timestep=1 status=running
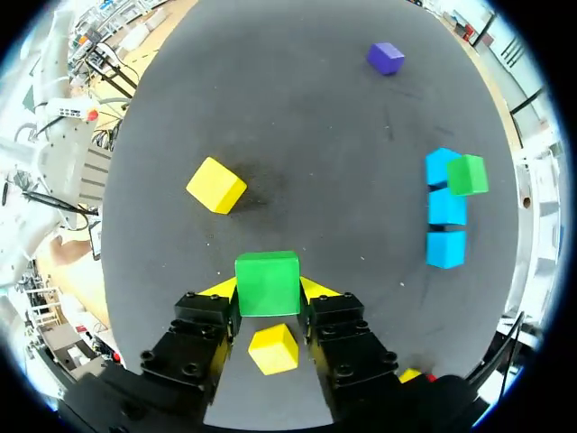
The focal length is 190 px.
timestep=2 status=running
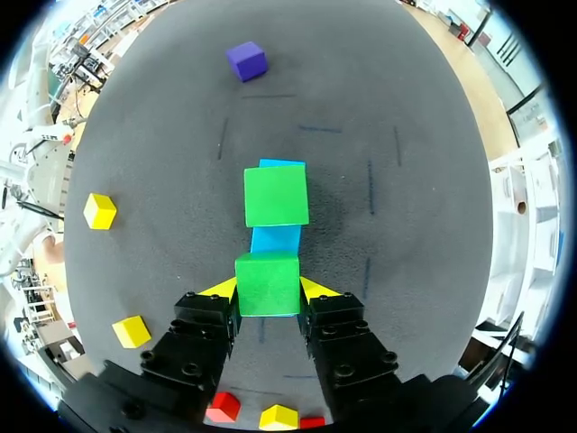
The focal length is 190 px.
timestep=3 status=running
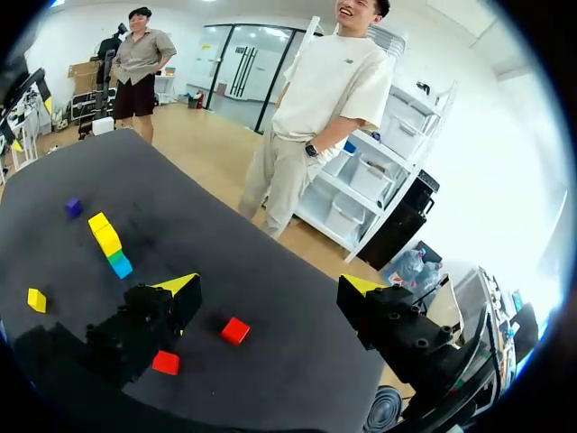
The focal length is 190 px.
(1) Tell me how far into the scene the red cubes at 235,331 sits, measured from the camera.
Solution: 0.222m
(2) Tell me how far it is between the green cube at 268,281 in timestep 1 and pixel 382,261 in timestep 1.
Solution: 0.109m
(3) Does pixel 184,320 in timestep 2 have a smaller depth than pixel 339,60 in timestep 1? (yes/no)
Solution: yes
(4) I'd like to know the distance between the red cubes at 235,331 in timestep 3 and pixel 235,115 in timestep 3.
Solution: 3.888m
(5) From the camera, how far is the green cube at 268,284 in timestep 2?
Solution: 0.088m
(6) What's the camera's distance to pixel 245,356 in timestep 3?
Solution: 0.220m
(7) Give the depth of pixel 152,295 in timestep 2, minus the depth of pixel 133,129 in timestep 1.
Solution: -0.028m
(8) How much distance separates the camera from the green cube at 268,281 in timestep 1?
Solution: 0.082m
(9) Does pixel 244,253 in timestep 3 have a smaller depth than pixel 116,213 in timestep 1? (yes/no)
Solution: no
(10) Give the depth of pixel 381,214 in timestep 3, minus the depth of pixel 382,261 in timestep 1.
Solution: 1.126m
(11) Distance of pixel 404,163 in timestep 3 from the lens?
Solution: 1.034m
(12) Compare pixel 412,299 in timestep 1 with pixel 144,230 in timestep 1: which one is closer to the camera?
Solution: pixel 412,299 in timestep 1
